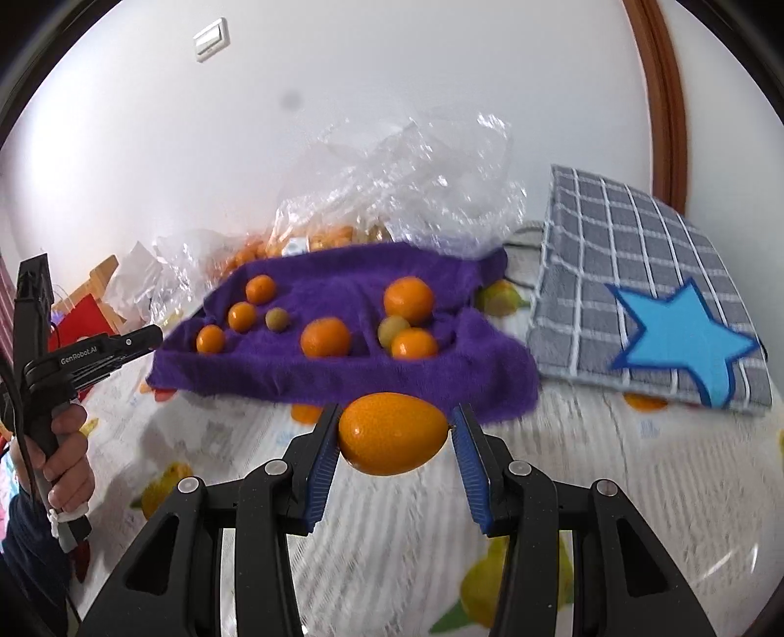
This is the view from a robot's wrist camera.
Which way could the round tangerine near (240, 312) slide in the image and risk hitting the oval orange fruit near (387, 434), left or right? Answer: right
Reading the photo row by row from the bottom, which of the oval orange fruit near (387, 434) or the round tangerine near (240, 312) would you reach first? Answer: the oval orange fruit
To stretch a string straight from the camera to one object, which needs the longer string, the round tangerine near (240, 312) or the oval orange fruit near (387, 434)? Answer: the round tangerine
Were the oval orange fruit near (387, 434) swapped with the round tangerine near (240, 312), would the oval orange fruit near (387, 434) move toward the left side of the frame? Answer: yes
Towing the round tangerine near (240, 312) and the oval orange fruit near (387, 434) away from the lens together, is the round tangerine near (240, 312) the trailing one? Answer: no
